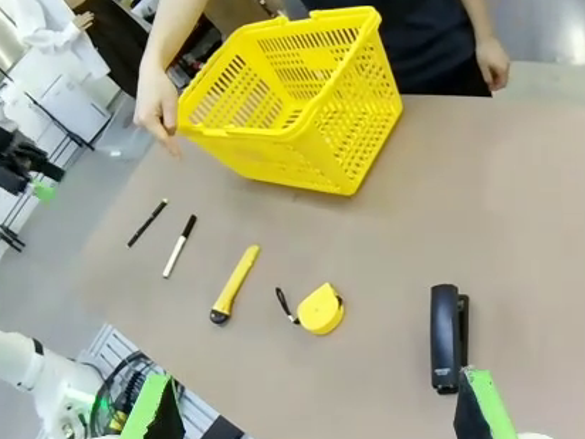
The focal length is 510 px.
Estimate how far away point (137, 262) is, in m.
1.02
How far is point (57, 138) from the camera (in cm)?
413.6
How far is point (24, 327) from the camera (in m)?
3.10
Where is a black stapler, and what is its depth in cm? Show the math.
Position in the image: (447, 303)
Opposite edges: (449, 284), (449, 392)
Size in the image = 392 - 284 = 108 px
Physical size ≈ 11.8 cm
Depth = focal length · physical size / size in the image = 510 · 11.8 / 108 = 55.7 cm
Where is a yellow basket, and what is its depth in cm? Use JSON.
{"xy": [287, 76], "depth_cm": 95.7}
